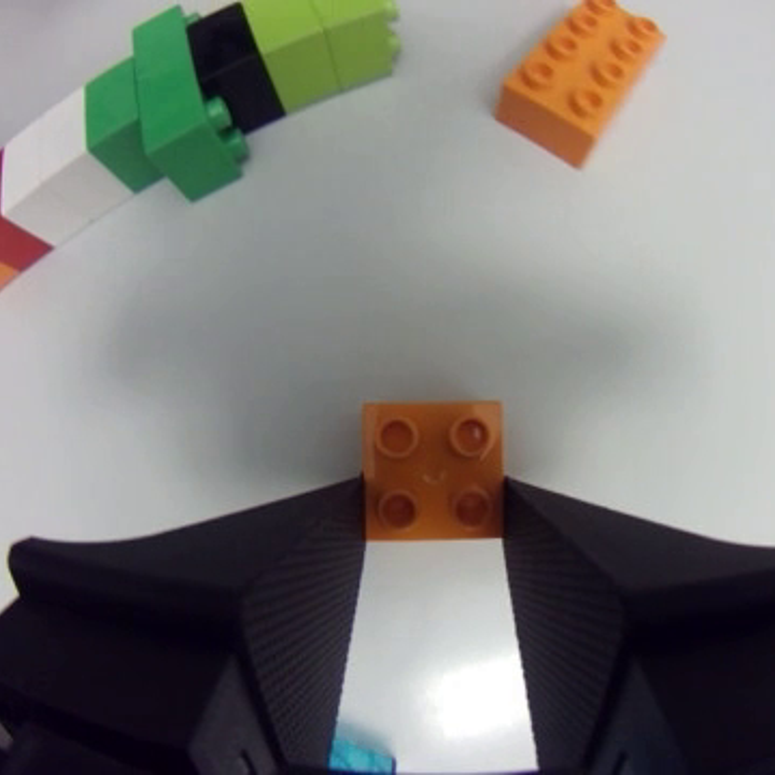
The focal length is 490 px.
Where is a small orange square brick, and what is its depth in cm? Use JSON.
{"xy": [433, 457], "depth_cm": 11.0}
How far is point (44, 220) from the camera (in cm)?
11.5
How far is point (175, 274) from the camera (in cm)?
13.0
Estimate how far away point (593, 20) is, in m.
0.124
